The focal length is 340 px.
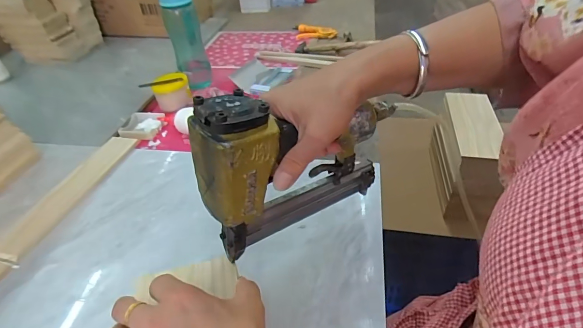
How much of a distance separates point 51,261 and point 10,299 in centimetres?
5.4

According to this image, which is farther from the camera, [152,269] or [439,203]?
[439,203]

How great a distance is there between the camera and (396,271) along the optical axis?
90.8 centimetres

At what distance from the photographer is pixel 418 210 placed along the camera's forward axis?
3.198 ft

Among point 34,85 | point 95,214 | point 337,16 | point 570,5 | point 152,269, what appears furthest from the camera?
point 337,16

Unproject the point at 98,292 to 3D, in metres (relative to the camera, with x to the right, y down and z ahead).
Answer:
(-0.230, 0.153, 0.408)

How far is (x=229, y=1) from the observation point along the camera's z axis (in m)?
1.454

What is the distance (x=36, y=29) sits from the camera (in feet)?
3.058

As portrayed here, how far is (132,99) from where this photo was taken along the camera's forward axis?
2.641 feet

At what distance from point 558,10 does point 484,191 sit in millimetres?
554

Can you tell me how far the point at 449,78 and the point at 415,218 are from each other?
0.723m

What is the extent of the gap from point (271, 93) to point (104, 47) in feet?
3.255

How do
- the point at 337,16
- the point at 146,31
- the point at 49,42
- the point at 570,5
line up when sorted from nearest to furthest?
the point at 570,5, the point at 49,42, the point at 146,31, the point at 337,16

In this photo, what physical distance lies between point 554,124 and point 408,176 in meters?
0.788

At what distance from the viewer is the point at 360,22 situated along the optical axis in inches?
47.29

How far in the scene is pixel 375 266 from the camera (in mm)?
412

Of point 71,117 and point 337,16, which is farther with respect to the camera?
point 337,16

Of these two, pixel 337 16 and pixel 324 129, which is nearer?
pixel 324 129

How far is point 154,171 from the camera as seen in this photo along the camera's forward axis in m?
0.579

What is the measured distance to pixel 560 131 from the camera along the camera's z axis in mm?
198

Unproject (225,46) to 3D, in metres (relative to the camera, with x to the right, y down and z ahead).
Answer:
(-0.205, -0.364, 1.058)

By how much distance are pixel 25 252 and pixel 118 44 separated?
847 millimetres

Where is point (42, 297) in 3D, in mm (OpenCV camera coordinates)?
(-293, 157, 402)
